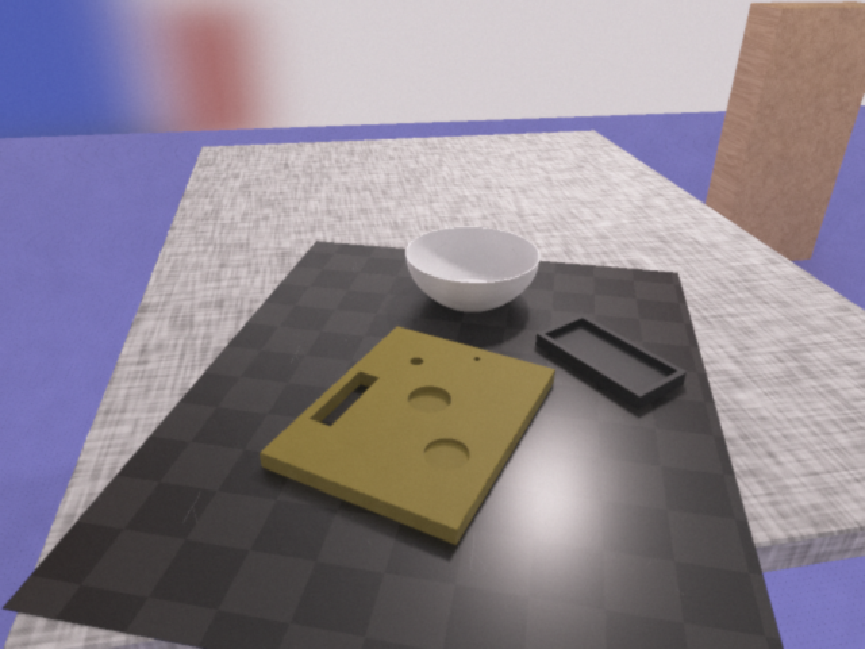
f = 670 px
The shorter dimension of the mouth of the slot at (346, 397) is 0.019 m.
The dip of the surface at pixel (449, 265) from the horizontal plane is 44 deg.
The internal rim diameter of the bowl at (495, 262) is 0.127 m.
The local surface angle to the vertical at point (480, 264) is 45 deg.
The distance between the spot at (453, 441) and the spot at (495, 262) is 0.281 m.
